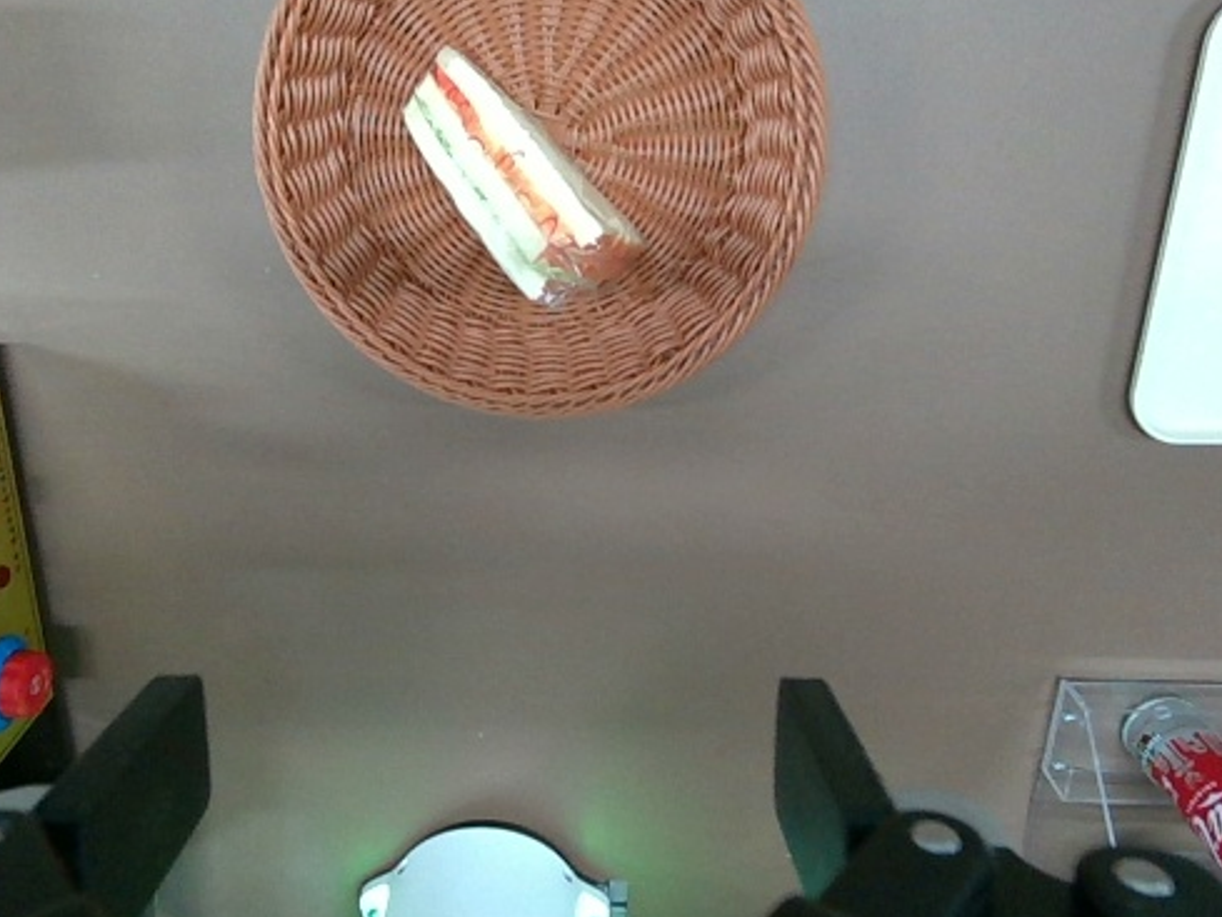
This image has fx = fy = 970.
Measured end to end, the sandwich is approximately 141 mm.
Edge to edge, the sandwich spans 55 mm.
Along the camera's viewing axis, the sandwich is 459 mm out.
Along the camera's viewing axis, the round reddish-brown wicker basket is 496 mm out.
